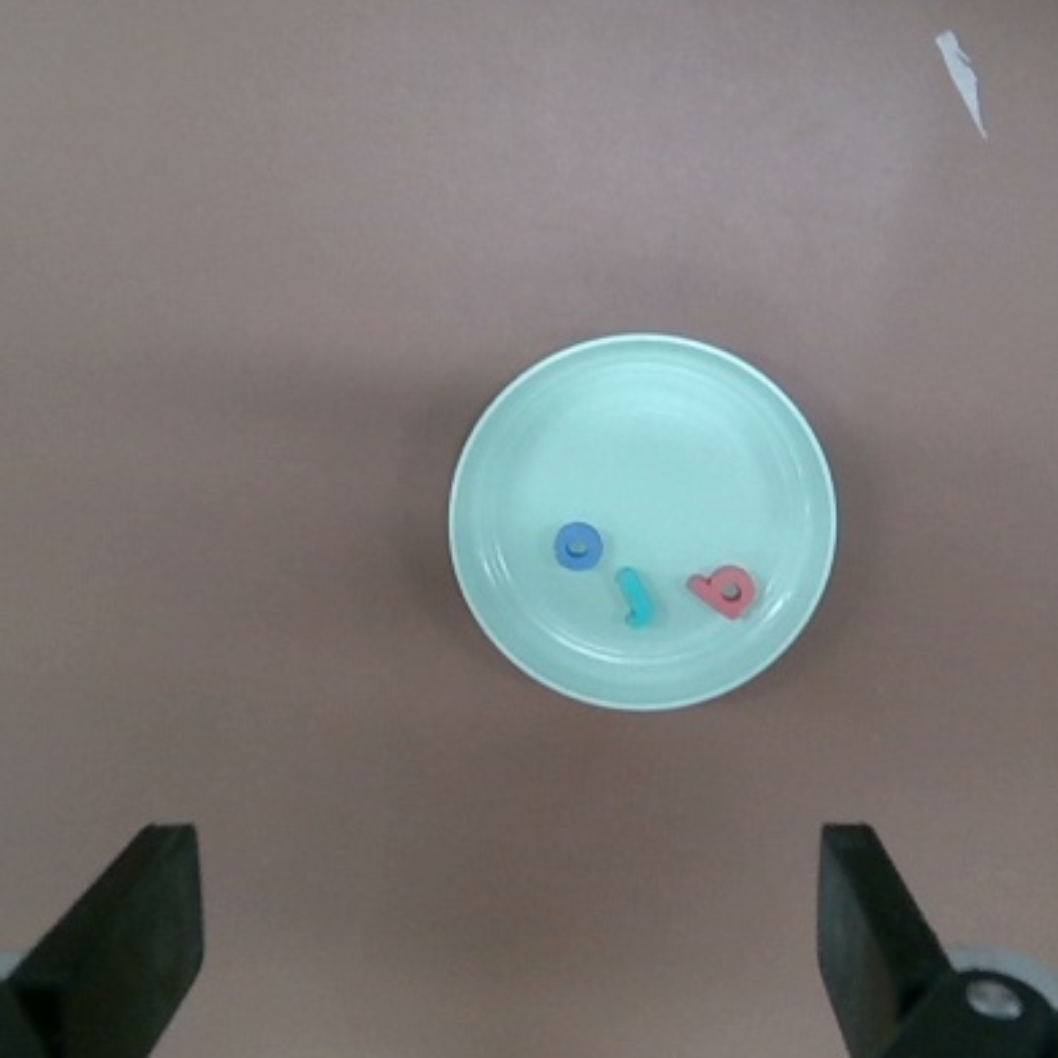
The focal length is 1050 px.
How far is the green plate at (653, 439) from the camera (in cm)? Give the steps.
Physical size: about 19.6 cm
Edges: (450, 522), (834, 522)
Size in the image = 834 - 450 = 384 px
Depth = focal length * physical size / size in the image = 1050 * 19.6 / 384 = 53.6 cm
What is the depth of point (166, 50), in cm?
52.3
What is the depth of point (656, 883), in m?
0.599
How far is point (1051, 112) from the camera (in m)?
0.515
